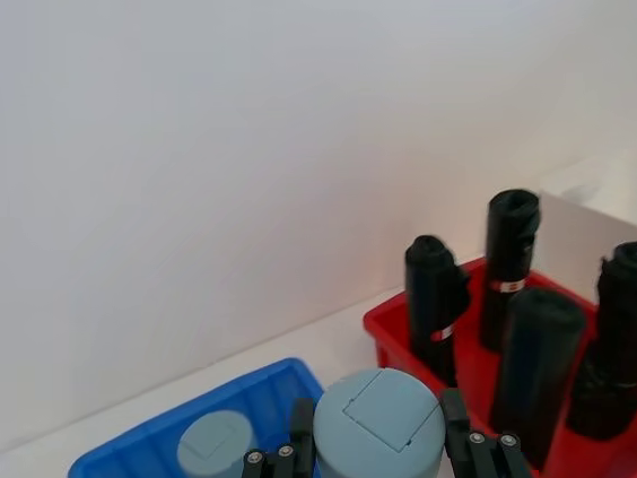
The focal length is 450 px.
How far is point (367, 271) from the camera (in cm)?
52.7
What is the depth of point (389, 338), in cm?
38.3
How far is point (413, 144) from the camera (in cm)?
47.6
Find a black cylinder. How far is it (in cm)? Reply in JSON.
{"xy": [547, 324], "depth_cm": 24.6}
